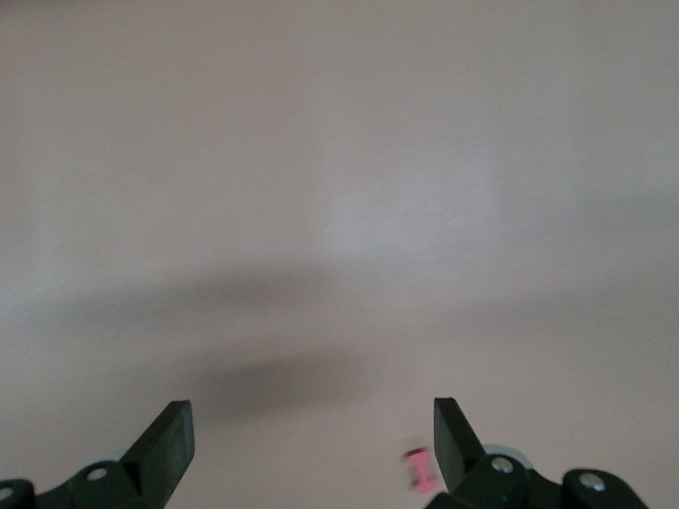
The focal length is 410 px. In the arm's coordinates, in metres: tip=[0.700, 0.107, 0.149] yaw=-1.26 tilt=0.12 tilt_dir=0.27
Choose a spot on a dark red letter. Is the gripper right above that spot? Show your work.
Dark red letter: pixel (421, 469)
Going straight down, the gripper lands at: (325, 334)
Error right in the picture: about 0.073 m
Error up in the picture: about -0.104 m
Picture right, in the arm's axes = (cos(yaw), sin(yaw)) = (cos(-1.26), sin(-1.26)) = (0.306, -0.952)
Picture up, in the arm's axes = (-sin(yaw), cos(yaw)) = (0.952, 0.306)
Move = error right * picture right + error up * picture up = 0.073 * (0.306, -0.952) + (-0.104) * (0.952, 0.306) = (-0.077, -0.101) m
Target = tip + move = (0.700, 0.107) + (-0.077, -0.101) = (0.623, 0.006) m
Length of the move = sqrt((-0.077)^2 + (-0.101)^2) = 0.127 m
Lined up (within 0.02 m)? 0.127 >= 0.02, so no
